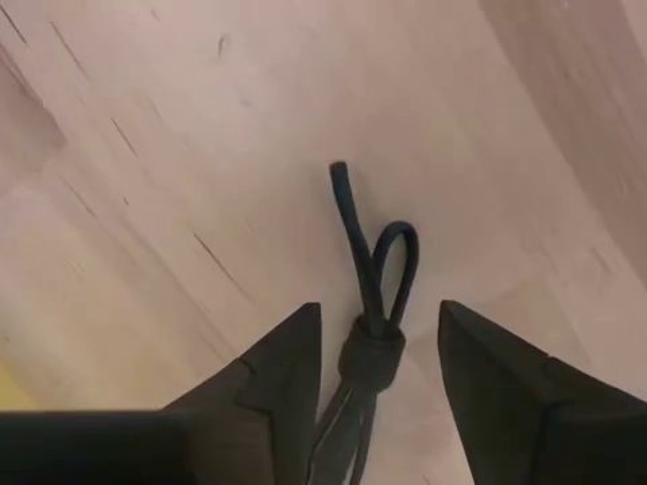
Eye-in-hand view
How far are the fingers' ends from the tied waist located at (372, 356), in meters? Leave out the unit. 0.026
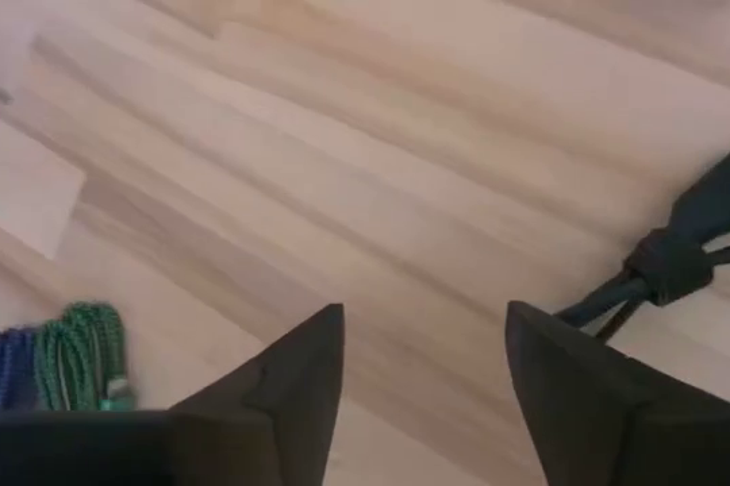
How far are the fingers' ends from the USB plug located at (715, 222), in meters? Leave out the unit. 0.085
